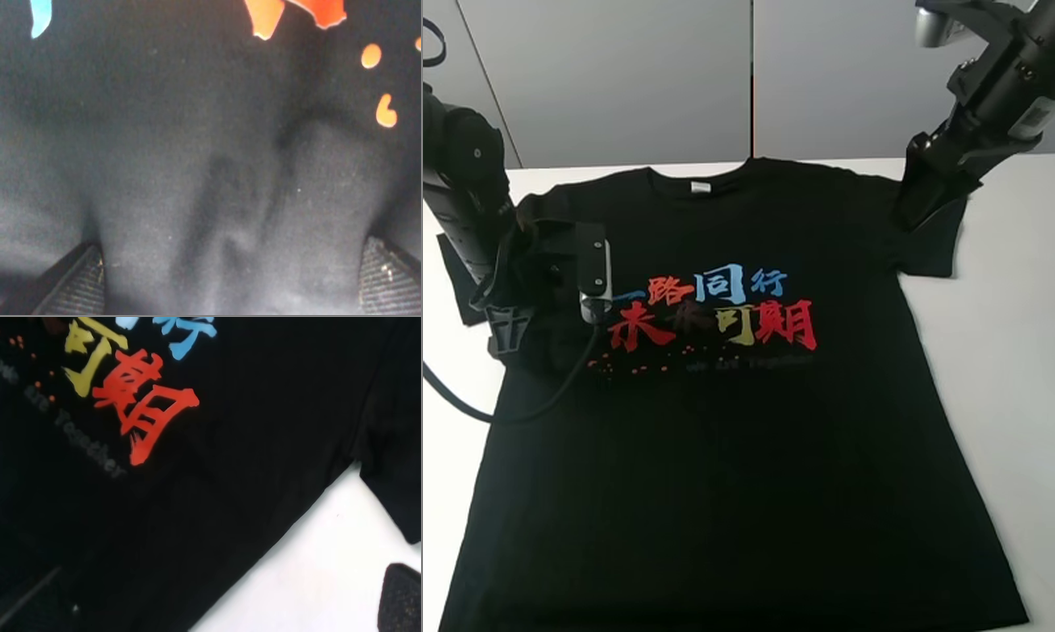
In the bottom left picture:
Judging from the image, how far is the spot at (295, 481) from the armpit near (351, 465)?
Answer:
approximately 3.9 centimeters
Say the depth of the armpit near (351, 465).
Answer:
approximately 27.4 centimeters
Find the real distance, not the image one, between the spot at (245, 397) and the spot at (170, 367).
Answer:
approximately 5.8 centimeters
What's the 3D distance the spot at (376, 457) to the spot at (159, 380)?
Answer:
approximately 15.9 centimeters
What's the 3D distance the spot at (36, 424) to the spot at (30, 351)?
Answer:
approximately 5.4 centimeters
